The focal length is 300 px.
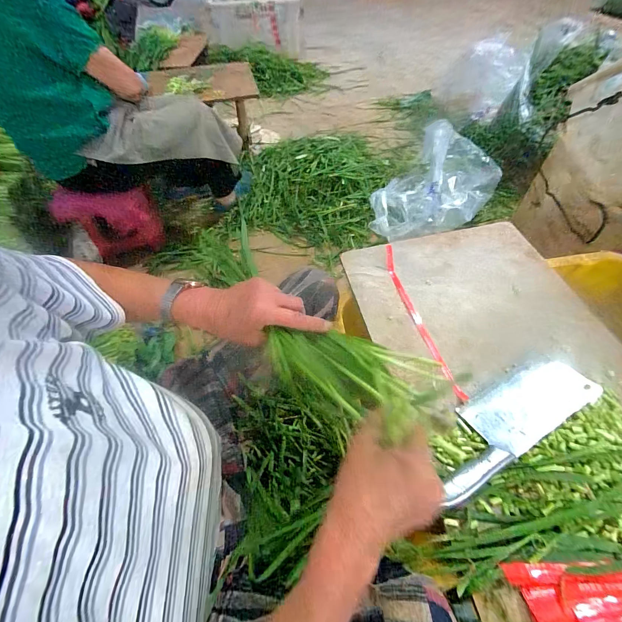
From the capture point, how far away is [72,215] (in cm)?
99.9

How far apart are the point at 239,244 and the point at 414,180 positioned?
85.9 cm

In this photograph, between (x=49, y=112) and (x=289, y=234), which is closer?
(x=49, y=112)

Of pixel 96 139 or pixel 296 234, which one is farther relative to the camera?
pixel 296 234

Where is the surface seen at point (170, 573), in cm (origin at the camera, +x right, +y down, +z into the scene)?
(-11.2, 20.8, 23.7)

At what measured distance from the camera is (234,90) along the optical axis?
1.352 m

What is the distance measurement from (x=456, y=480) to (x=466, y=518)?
0.156 ft

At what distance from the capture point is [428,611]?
27.9 cm

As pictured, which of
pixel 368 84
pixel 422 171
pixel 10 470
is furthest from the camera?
pixel 368 84

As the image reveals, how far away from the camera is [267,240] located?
1257mm

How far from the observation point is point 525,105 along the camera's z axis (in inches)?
51.35

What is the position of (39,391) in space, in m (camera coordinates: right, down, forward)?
(-0.178, 0.053, 0.194)

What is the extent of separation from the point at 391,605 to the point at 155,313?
15.50 inches

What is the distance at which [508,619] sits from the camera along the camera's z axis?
32.8 cm

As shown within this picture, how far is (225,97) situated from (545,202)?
1.346 meters

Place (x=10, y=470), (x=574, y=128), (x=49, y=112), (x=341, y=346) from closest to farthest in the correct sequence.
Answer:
1. (x=10, y=470)
2. (x=341, y=346)
3. (x=49, y=112)
4. (x=574, y=128)

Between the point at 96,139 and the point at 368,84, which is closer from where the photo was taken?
the point at 96,139

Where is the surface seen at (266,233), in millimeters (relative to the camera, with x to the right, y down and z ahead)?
(-195, -339, 1277)

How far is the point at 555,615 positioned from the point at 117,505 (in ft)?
1.513

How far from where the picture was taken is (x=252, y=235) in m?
1.270

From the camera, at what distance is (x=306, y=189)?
4.307 feet

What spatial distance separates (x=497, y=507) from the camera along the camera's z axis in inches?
15.30

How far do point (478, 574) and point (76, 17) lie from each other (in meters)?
1.305
